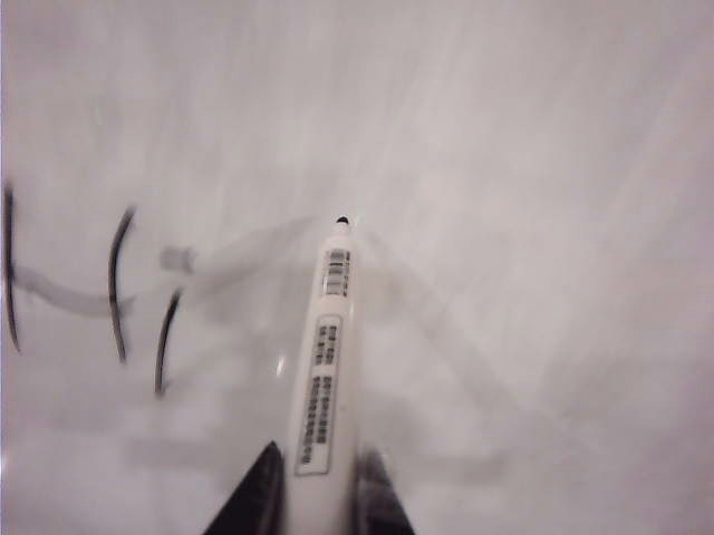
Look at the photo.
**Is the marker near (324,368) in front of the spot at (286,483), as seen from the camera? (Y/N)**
N

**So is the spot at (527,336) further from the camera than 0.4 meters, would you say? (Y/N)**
N

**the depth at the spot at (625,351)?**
220 millimeters

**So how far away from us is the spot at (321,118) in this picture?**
188 millimeters

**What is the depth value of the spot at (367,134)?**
189 millimeters

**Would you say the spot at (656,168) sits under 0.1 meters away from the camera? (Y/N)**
N

